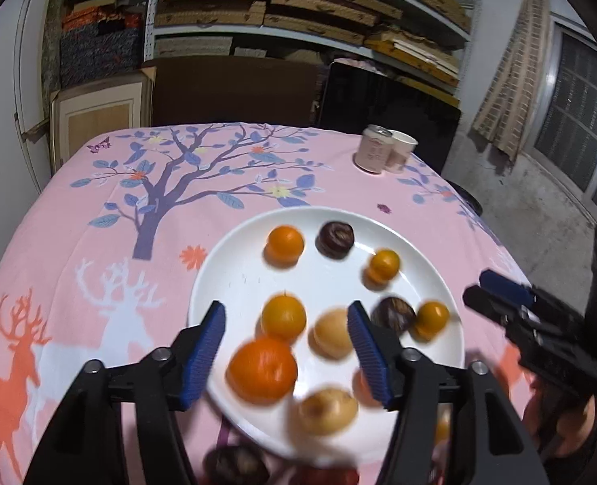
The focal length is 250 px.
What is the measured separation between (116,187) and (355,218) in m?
0.346

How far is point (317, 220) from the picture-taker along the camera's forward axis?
28.4 cm

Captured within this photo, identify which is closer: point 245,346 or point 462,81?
point 245,346

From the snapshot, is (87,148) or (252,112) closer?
(87,148)

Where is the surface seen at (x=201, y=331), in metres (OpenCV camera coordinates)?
(-0.039, 0.036, 0.090)

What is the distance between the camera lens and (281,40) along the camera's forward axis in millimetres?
973

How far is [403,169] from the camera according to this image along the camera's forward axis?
1.781 ft

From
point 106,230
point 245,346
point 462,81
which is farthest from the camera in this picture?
point 462,81

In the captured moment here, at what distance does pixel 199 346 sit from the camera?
8.2cm

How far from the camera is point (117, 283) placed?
19.2 centimetres

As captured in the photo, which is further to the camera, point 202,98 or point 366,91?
point 366,91

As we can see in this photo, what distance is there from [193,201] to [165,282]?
0.424 feet

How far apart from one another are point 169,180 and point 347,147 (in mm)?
405

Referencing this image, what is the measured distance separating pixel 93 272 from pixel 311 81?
128.0cm

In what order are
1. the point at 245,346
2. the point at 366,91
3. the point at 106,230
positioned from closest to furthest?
the point at 245,346 → the point at 106,230 → the point at 366,91

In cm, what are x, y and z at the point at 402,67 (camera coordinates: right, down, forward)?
(63.1, -103.6, 111.1)

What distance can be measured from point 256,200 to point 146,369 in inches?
11.52

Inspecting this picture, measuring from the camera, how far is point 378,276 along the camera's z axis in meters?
0.248

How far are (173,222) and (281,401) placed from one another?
0.746ft

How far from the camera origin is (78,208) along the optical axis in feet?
0.796

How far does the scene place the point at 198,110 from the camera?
3.380ft

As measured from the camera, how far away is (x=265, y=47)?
0.983 m

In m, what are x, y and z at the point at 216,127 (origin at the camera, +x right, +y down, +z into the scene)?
(-0.185, -0.265, 0.502)
